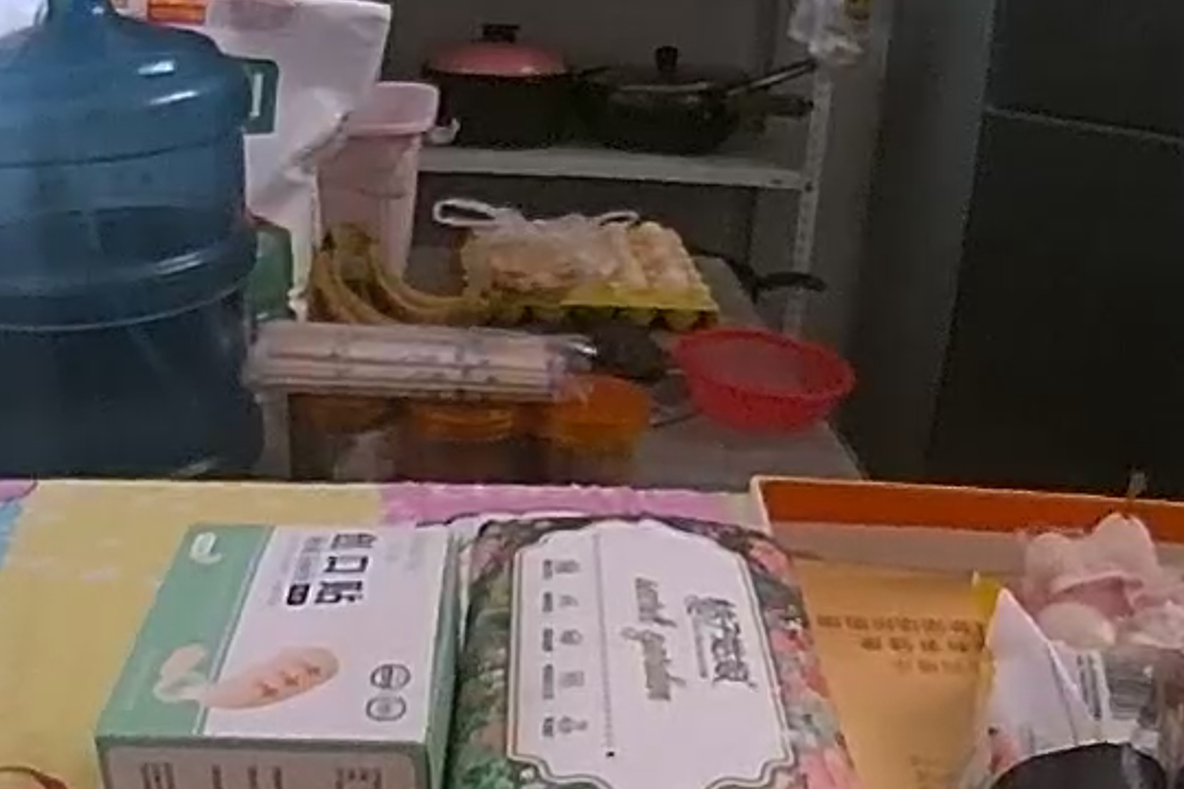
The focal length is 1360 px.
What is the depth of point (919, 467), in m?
2.07
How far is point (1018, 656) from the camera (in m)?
0.30
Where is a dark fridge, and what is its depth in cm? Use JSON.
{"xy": [1125, 64], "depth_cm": 170.3}
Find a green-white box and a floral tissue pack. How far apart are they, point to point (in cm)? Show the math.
Green-white box: pixel (281, 765), depth ≈ 25.5 cm
Floral tissue pack: pixel (654, 787), depth ≈ 25.3 cm
Offset in the image plane ≈ 7.1 cm
Depth offset = 25.5 - 25.3 = 0.2 cm
Total distance = sqrt(offset in the image plane^2 + depth offset^2) = sqrt(7.1^2 + 0.2^2) = 7.1 cm
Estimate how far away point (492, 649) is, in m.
0.30
